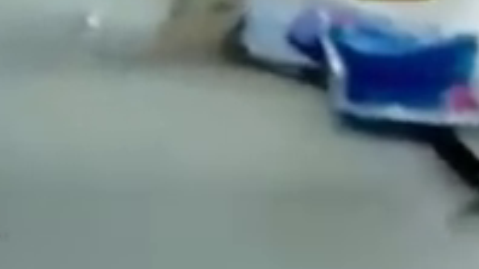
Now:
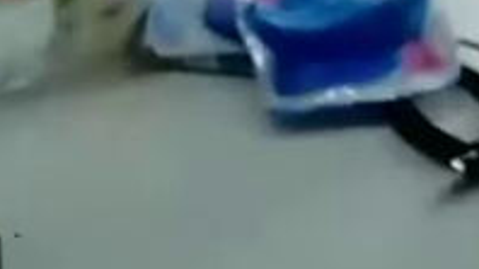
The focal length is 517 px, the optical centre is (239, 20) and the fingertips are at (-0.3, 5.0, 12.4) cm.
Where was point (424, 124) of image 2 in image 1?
[461, 149]
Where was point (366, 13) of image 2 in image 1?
[431, 51]
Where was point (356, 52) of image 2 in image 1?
[413, 83]
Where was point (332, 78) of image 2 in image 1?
[392, 98]
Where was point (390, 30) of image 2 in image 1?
[443, 72]
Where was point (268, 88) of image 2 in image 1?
[340, 93]
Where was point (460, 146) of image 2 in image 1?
out of view
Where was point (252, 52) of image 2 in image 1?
[331, 62]
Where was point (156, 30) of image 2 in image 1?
[250, 33]
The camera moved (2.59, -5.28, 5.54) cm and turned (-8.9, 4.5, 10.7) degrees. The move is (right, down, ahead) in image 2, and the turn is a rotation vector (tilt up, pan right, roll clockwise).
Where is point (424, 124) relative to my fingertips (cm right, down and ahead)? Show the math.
Same point in image 1: (461, 149)
Lens distortion: noticeable, but triangulation still works here
Without the rotation = (461, 149) rotated by (8.9, -4.5, -10.7) degrees = (422, 27)
Parallax in y = 27 − 124 = -97 px
Pixels from centre = 27 − 20 = 7 px
Depth = (focal length × move down − pixels from centre × move ahead) ÷ parallax = (517 × (-5.28) − 7 × 5.54) ÷ (-97) = (-2729.76 − 38.78) ÷ (-97) = -2768.54 ÷ (-97) = 28.5 cm
Right of the camera ≈ 10.9 cm
Down from the camera ≈ 6.1 cm
From the fingertips = (right, down, depth) − fingertips = (10.9, 6.1, 28.5) − (-0.3, 5.0, 12.4) = (11.2, 1.1, 16.1) cm
Between the fingers? no
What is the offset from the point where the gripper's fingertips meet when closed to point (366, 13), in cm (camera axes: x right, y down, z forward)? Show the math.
Same point in image 1: (431, 51)
Lens distortion: noticeable, but triangulation still works here
Without the rotation = (431, 51) rotated by (8.9, -4.5, -10.7) degrees = (382, -61)
Parallax in y = -61 − 13 = -74 px
Pixels from centre = -61 − 20 = -81 px
Depth = (focal length × move down − pixels from centre × move ahead) ÷ parallax = (517 × (-5.28) − (-81) × 5.54) ÷ (-74) = (-2729.76 − (-448.74)) ÷ (-74) = -2281.02 ÷ (-74) = 30.8 cm
Right of the camera ≈ 7.8 cm
Down from the camera ≈ -0.4 cm
From the fingertips = (right, down, depth) − fingertips = (7.8, -0.4, 30.8) − (-0.3, 5.0, 12.4) = (8.1, -5.4, 18.4) cm
Between the fingers? no
